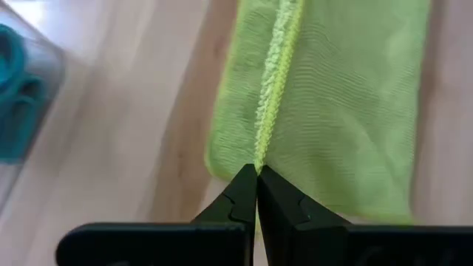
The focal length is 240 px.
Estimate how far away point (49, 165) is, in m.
0.18
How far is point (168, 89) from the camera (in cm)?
19.1
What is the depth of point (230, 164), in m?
0.17
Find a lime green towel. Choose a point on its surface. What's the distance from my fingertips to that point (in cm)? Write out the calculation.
Where the fingertips would meet: pixel (260, 177), depth ≈ 11.0 cm
Lime green towel: pixel (315, 113), depth ≈ 16.5 cm
Ahead = object depth - fingertip depth = 16.5 - 11.0 = 5.5 cm
Right of the fingertips ≈ 4.3 cm
Down from the fingertips ≈ -3.4 cm
Straight-line distance = sqrt(ahead^2 + right^2 + down^2) = sqrt(5.5^2 + 4.3^2 + (-3.4)^2) = 7.8 cm
